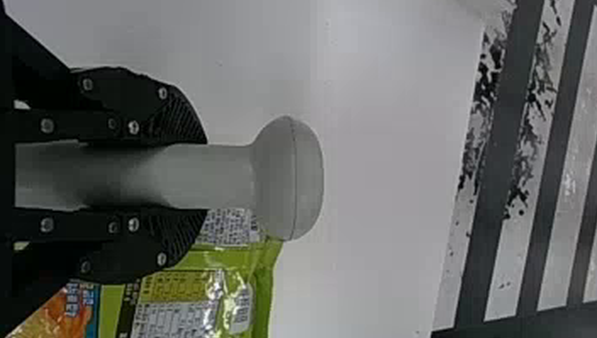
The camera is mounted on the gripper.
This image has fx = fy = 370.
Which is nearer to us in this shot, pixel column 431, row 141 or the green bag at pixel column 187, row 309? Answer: the green bag at pixel column 187, row 309
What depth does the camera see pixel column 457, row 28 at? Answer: approx. 0.48 meters
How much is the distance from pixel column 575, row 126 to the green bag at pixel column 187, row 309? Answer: approx. 3.12 meters
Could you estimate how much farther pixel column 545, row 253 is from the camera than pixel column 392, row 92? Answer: approx. 2.03 meters
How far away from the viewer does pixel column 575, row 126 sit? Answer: approx. 2.53 meters
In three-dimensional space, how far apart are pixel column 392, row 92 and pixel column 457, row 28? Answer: approx. 0.15 meters
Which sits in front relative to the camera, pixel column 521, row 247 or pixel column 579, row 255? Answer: pixel column 521, row 247
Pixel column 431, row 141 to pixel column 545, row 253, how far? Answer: approx. 2.61 meters
